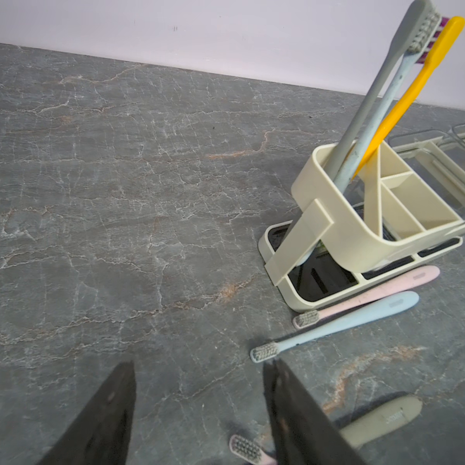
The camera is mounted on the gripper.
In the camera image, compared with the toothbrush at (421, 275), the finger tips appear lower.
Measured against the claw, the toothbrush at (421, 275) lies right.
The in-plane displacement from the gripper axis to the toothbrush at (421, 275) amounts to 23.3 centimeters to the right and 7.4 centimeters down.
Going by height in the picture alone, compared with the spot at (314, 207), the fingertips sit lower.
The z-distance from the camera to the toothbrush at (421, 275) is 27.0 centimeters.
